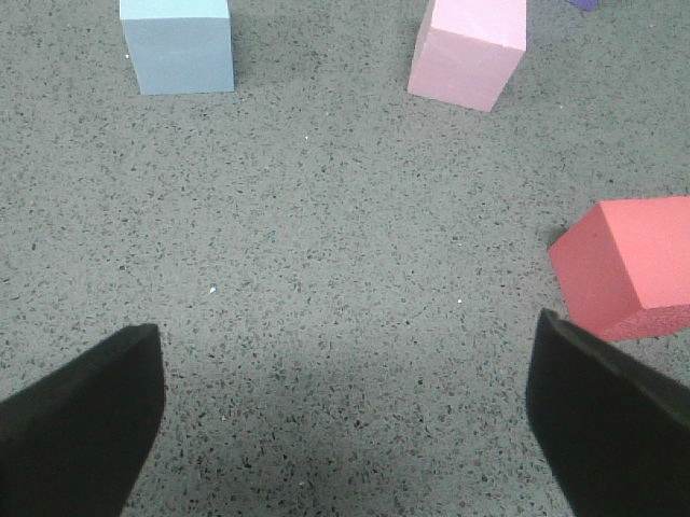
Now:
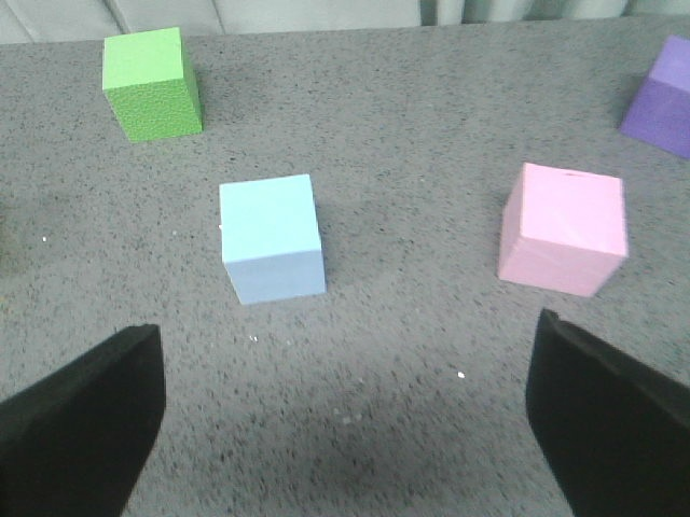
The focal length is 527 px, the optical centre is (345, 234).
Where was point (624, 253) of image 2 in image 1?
[523, 48]
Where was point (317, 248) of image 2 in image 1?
[225, 17]
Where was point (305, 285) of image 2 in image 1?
[212, 74]
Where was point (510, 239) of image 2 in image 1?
[420, 41]
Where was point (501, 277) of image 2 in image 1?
[410, 90]
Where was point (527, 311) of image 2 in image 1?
[430, 120]
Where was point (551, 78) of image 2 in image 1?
out of view
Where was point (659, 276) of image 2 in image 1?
[553, 101]
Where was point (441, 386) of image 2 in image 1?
[345, 176]
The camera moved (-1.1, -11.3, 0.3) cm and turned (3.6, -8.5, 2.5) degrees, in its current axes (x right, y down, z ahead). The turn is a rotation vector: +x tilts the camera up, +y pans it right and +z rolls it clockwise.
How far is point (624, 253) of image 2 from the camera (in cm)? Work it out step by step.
Same point in image 1: (523, 48)
Lens distortion: small
Corrected for the turn = (523, 48) rotated by (-3.6, 8.5, -2.5) degrees = (602, 65)
Shift in y = 65 - 253 = -188 px
Pixels from centre = 65 - 234 = -169 px
Depth = (focal length * move down - pixels from centre * move ahead) / shift = (527 * (-11.3) - (-169) * 0.3) / (-188) = (-5955.1 - (-50.7)) / (-188) = -5904.4 / (-188) = 31.4 cm
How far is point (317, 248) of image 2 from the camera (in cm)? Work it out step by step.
Same point in image 1: (225, 17)
Lens distortion: small
Corrected for the turn = (225, 17) rotated by (-3.6, 8.5, -2.5) degrees = (299, 63)
Shift in y = 63 - 248 = -185 px
Pixels from centre = 63 - 234 = -171 px
Depth = (focal length * move down - pixels from centre * move ahead) / shift = (527 * (-11.3) - (-171) * 0.3) / (-185) = (-5955.1 - (-51.3)) / (-185) = -5903.8 / (-185) = 31.9 cm
